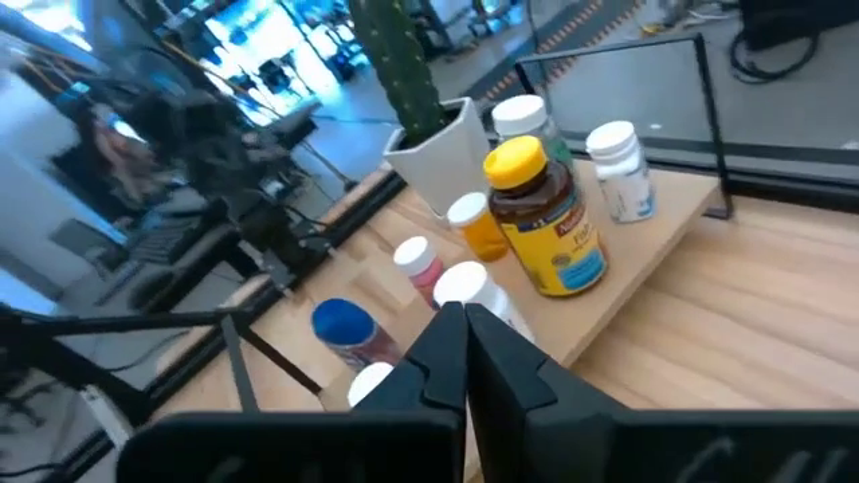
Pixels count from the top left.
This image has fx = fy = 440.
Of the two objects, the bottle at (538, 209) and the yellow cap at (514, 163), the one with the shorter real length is the yellow cap.
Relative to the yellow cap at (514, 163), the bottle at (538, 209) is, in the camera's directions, 0.8 in right, 1.4 in down and 0.2 in forward.
